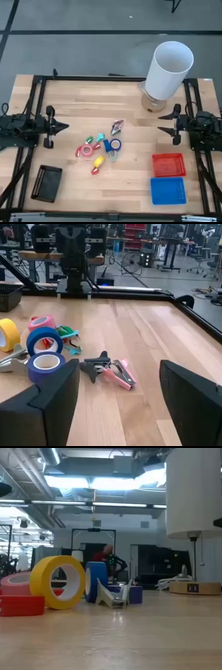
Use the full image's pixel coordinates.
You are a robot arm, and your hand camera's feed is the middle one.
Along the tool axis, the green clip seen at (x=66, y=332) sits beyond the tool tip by 328 mm.
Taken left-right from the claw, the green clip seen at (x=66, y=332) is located 93 mm left.
